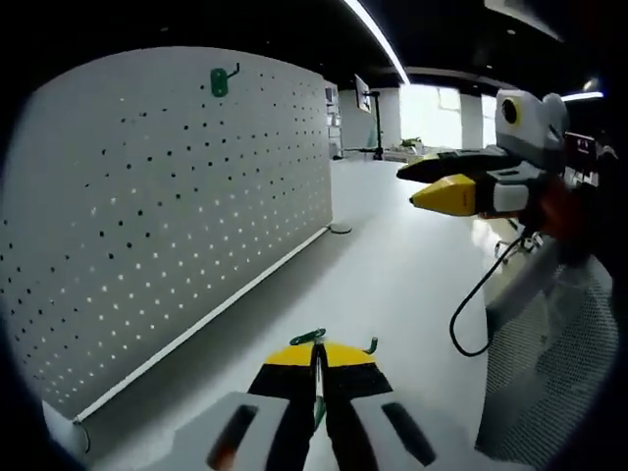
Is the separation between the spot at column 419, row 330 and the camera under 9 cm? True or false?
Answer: False
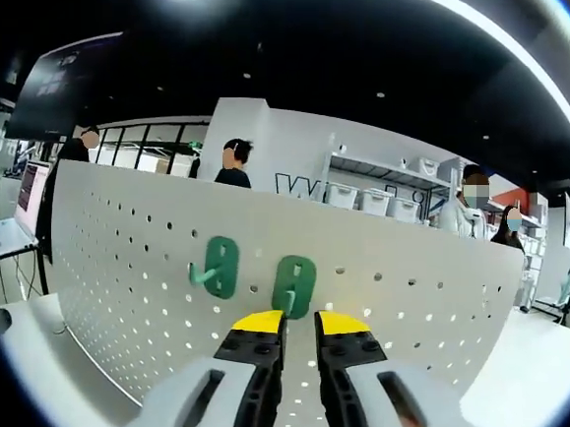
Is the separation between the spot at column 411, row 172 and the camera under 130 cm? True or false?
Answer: False
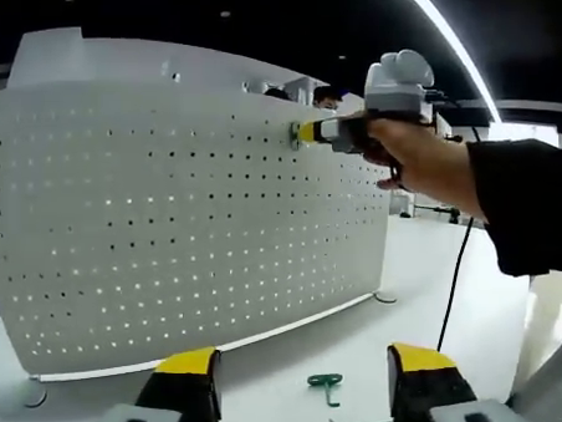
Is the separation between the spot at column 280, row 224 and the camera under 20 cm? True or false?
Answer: False
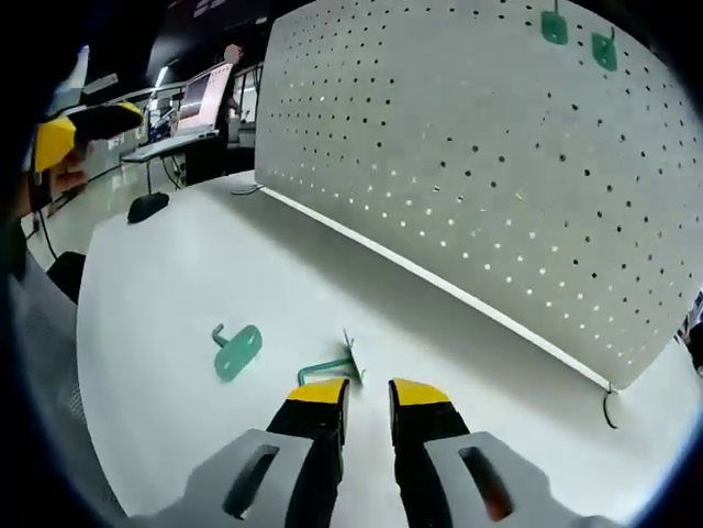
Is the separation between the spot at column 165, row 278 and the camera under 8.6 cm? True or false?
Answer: False
